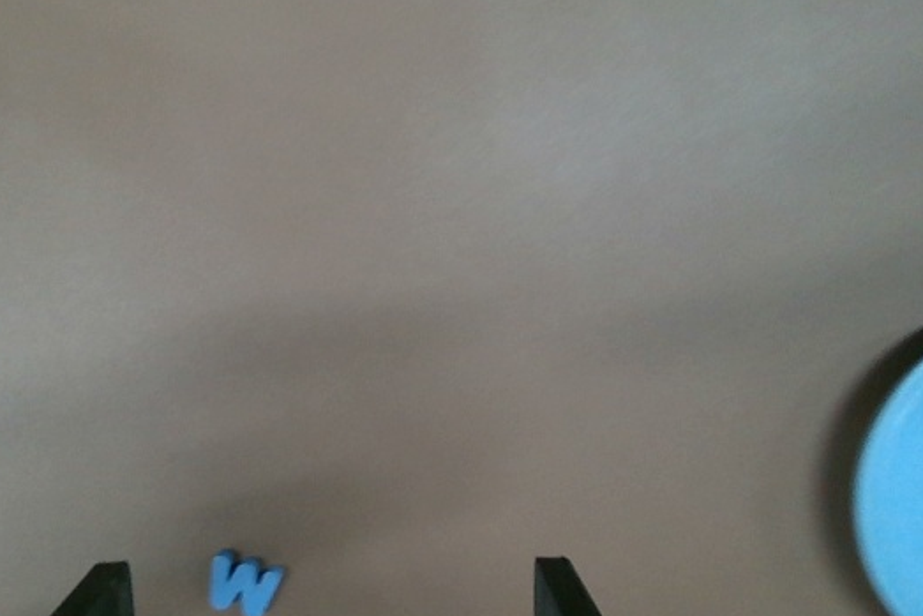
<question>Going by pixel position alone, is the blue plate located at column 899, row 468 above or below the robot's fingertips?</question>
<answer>In the image, the blue plate located at column 899, row 468 is above the robot's fingertips.</answer>
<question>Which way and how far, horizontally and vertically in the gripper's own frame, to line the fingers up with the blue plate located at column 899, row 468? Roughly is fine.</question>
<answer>You'd move 27cm to the right and 4cm down.</answer>
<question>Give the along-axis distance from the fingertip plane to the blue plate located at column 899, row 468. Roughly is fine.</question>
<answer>It's 17cm.</answer>
